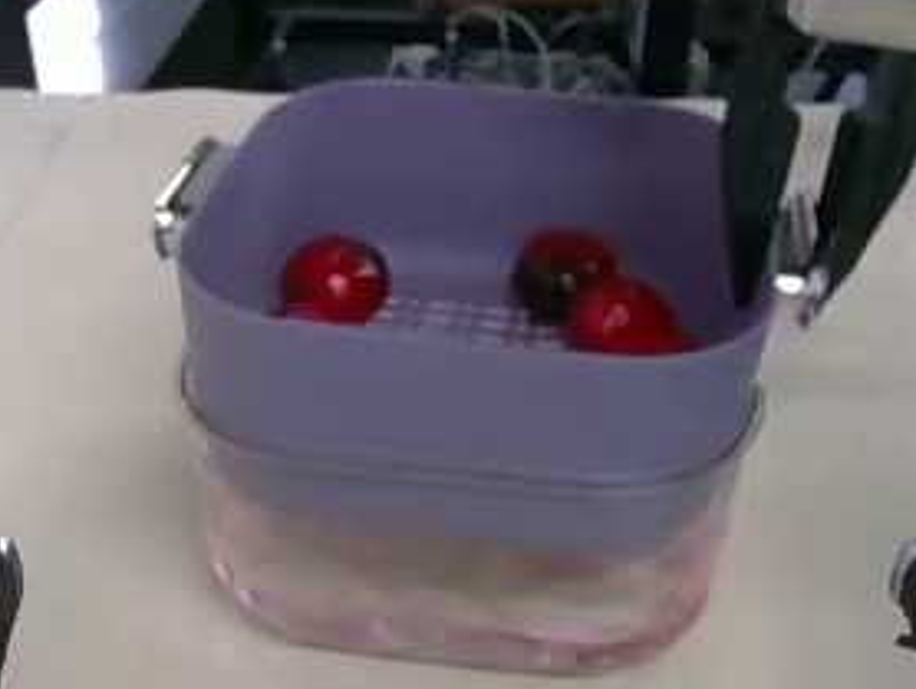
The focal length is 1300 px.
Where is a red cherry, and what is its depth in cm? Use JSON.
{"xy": [334, 271], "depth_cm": 39.2}
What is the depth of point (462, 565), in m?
0.326
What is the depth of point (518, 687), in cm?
34.2
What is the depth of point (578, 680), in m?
0.343
